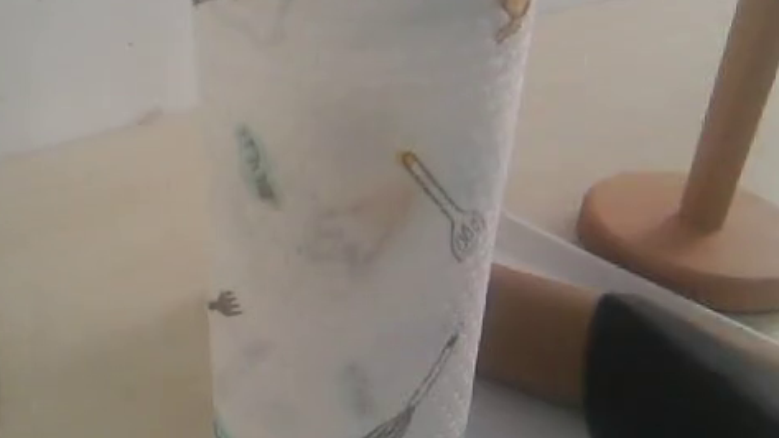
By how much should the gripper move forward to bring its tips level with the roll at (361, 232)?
around 6.8 centimetres
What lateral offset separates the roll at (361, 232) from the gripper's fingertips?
right: 1.4 centimetres
